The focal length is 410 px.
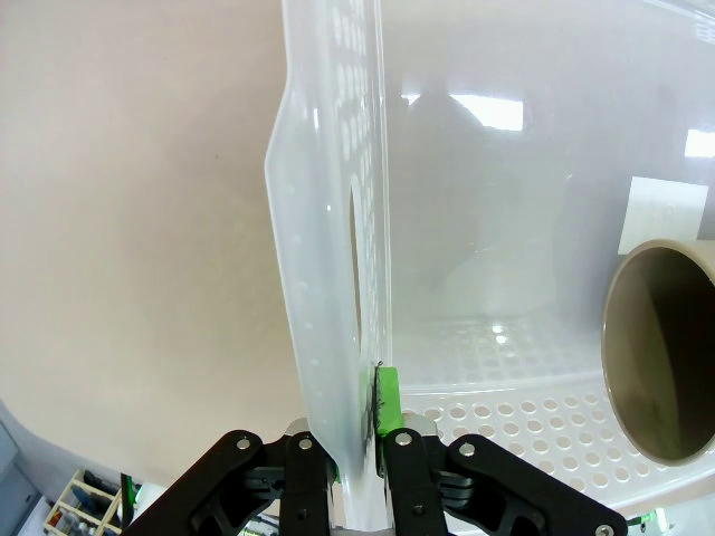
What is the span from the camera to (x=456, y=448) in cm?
9.7

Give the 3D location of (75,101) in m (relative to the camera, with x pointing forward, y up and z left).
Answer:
(0.161, 0.089, 0.147)

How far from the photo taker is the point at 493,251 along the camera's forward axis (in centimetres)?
18.0

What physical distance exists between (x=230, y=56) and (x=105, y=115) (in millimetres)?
76

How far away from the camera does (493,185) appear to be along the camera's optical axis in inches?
6.50

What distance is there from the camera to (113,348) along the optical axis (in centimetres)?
24.3

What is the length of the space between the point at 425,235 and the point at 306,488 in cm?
12.2

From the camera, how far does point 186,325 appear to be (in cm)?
21.9

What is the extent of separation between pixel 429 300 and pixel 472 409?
0.065 meters

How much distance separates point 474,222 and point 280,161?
12.5 cm

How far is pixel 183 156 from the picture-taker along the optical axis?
170 mm

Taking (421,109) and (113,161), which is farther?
(113,161)

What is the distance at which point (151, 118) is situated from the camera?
0.163 meters

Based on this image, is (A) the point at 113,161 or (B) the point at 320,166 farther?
(A) the point at 113,161

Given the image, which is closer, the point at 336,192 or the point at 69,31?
the point at 336,192

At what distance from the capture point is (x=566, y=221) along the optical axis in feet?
0.558

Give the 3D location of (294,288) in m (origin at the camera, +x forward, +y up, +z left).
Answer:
(0.079, -0.003, 0.012)

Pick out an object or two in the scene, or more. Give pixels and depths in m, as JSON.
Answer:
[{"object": "thin white wall", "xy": [325, 334], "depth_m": 0.085}]
